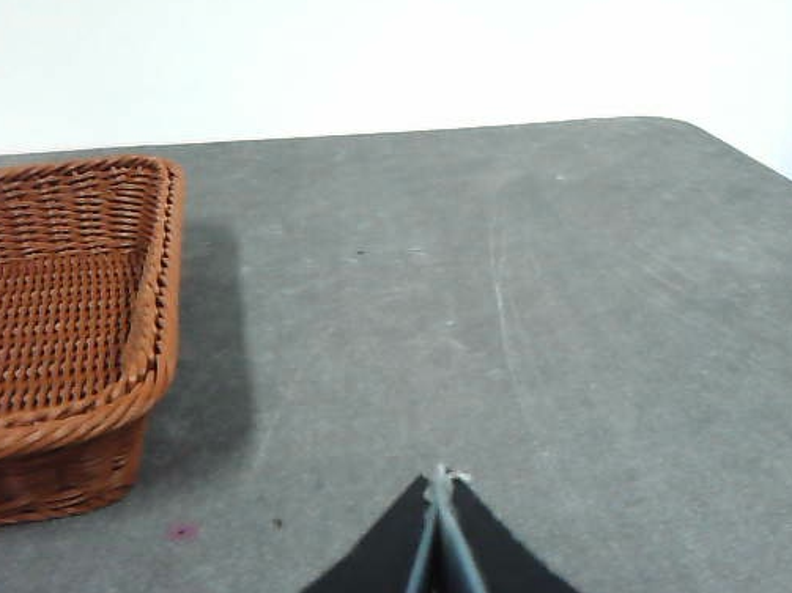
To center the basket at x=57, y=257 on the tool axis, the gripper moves 24 cm left and 3 cm down.
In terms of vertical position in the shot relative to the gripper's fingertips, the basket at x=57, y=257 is further up.
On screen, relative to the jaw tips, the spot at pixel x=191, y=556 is lower.
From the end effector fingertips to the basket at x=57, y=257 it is 40 cm.
